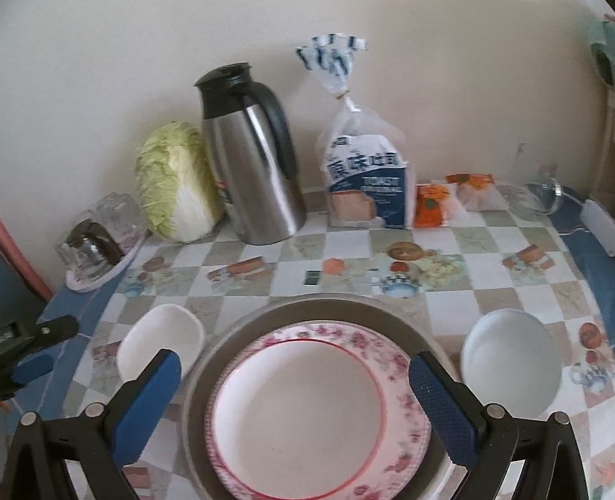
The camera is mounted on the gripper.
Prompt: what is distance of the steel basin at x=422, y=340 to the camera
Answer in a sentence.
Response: The z-distance from the camera to the steel basin at x=422, y=340 is 21.4 cm.

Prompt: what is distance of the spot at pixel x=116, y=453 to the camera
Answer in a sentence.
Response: The z-distance from the camera to the spot at pixel x=116, y=453 is 4.6 cm.

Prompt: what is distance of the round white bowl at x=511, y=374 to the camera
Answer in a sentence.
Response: The z-distance from the camera to the round white bowl at x=511, y=374 is 20.3 cm.

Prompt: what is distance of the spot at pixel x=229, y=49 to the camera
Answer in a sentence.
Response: The z-distance from the camera to the spot at pixel x=229, y=49 is 37.2 cm.

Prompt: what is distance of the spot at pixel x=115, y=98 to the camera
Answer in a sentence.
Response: The z-distance from the camera to the spot at pixel x=115, y=98 is 42.3 cm.

